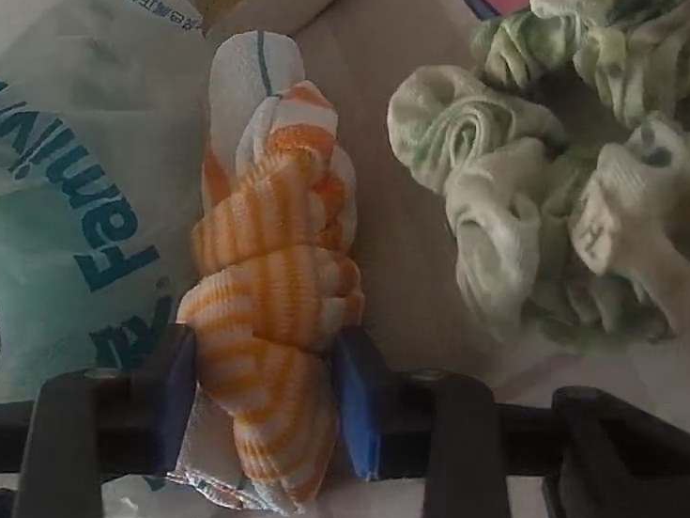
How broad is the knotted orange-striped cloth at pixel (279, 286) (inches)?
1.4 in
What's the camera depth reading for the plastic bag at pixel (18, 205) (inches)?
7.6 in
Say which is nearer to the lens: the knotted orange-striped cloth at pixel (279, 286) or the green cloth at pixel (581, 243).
the green cloth
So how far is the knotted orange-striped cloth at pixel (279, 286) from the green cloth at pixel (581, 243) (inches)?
2.2 in
